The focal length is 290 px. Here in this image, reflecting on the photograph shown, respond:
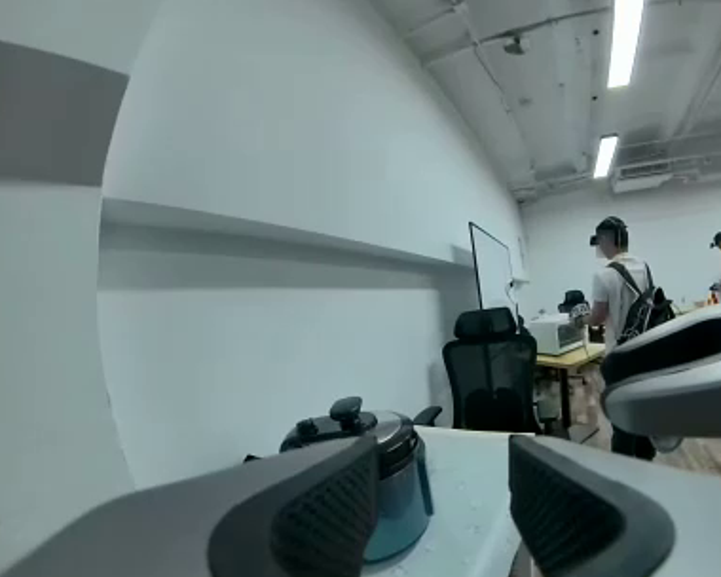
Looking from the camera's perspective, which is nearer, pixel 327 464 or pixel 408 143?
pixel 327 464

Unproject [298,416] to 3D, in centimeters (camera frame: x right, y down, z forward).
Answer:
(-21.2, 40.8, 90.4)

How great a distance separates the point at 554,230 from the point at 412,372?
465.2cm

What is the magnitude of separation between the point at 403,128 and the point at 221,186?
1163 millimetres

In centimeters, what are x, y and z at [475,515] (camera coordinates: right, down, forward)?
(20.6, 47.0, 45.6)

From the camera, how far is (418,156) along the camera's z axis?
1.57m

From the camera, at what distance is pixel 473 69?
78.25 inches

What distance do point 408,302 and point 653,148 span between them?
500.1cm

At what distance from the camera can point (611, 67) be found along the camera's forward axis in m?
1.30

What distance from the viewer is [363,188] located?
111.3 cm

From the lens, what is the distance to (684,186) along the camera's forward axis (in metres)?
2.82

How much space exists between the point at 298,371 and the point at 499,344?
1022 millimetres

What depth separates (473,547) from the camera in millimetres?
372

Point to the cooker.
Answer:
(382,484)

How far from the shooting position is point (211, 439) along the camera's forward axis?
690mm

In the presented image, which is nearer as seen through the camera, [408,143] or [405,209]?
[405,209]

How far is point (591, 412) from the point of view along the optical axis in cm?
194.7

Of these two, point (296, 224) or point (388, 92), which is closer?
point (296, 224)
